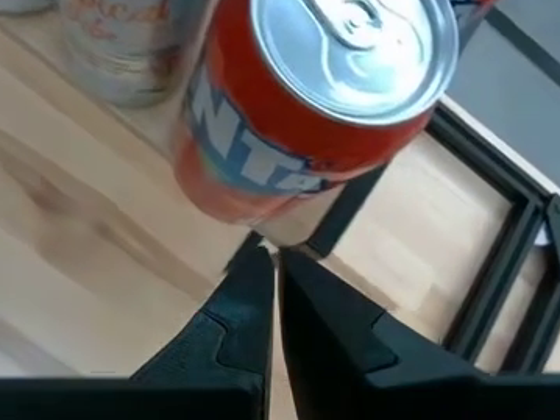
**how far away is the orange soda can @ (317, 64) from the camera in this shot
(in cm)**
about 11.7 cm

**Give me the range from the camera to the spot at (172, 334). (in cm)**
about 35.4 cm

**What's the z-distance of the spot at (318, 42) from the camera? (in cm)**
about 11.7 cm

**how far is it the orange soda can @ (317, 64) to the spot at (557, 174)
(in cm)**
about 169.2 cm

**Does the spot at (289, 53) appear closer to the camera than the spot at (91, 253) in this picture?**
yes

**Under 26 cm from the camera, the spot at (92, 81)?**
yes

